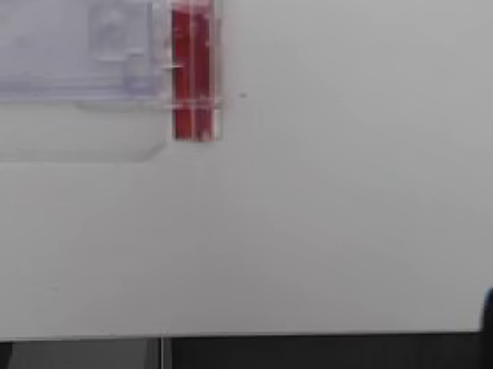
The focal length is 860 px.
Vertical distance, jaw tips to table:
10.7 centimeters.
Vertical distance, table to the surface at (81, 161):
0.0 centimeters.
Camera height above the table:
21.4 centimeters.
